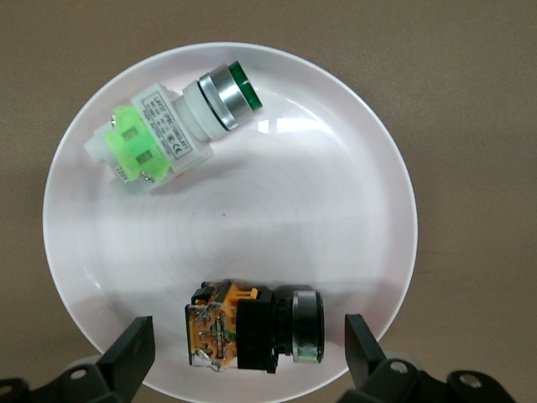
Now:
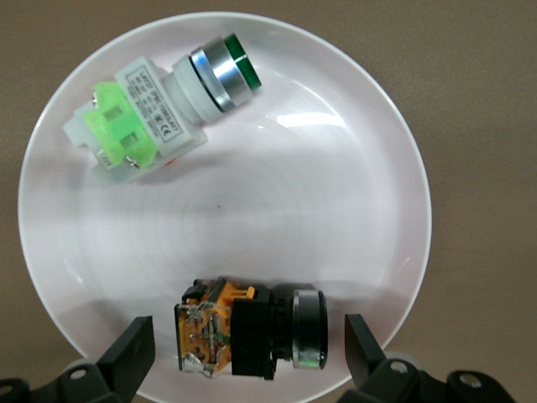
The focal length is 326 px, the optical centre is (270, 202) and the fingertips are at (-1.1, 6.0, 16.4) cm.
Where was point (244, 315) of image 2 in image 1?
[248, 314]
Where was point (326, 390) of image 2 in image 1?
[325, 383]
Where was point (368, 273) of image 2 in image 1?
[362, 274]
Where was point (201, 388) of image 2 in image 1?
[209, 381]
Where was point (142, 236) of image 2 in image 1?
[153, 242]
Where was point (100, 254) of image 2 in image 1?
[115, 259]
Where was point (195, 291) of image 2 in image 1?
[203, 293]
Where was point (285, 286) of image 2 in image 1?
[286, 287]
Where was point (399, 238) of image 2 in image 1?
[390, 242]
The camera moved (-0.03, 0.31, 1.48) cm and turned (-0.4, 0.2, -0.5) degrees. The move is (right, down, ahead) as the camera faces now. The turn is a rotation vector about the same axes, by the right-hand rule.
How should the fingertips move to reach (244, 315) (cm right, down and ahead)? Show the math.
Same point in image 1: (248, 314)
Lens distortion: small
Without the rotation = (248, 314) rotated by (0.4, -0.2, 0.5) degrees = (246, 311)
Shift in y = 311 - 315 = -4 px, too small to triangulate
Depth ≈ 14.3 cm
Right of the camera = (x - centre x) × depth / focal length = (244 - 270) × 14.3 / 326 = -1.1 cm
Down from the camera = (y - centre y) × depth / focal length = (315 - 202) × 14.3 / 326 = 5.0 cm
From the fingertips = (right, down, depth) - fingertips = (-1.1, 5.0, 14.3) - (-1.1, 6.0, 16.4) = (0.0, -1.0, -2.1) cm
Between the fingers? maybe
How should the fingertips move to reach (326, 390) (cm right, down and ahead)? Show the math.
Same point in image 1: (325, 383)
Lens distortion: small
Without the rotation = (325, 383) rotated by (0.4, -0.2, 0.5) degrees = (322, 380)
Shift in y = 380 - 390 = -10 px
Pixels from centre = 380 - 202 = 178 px
Depth = (focal length × move down - pixels from centre × move ahead) / shift = (326 × 0.31 - 178 × 1.48) / (-10) = (101.06 - 263.44) / (-10) = -162.38 / (-10) = 16.2 cm
Right of the camera ≈ 2.8 cm
Down from the camera ≈ 9.5 cm
From the fingertips = (right, down, depth) - fingertips = (2.8, 9.5, 16.2) - (-1.1, 6.0, 16.4) = (3.9, 3.5, -0.2) cm
Between the fingers? no
